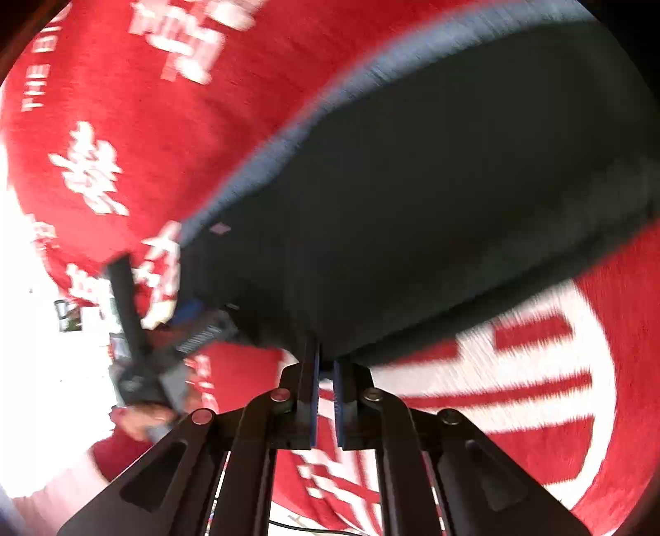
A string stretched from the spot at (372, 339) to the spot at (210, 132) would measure 274 mm.
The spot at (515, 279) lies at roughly 80 mm from the camera.
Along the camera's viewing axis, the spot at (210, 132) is 232 mm out.
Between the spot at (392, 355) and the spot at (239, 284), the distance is 149 mm.
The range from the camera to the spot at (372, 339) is 124 mm.
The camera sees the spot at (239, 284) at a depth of 216 mm.
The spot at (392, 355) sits 121 mm from the camera.
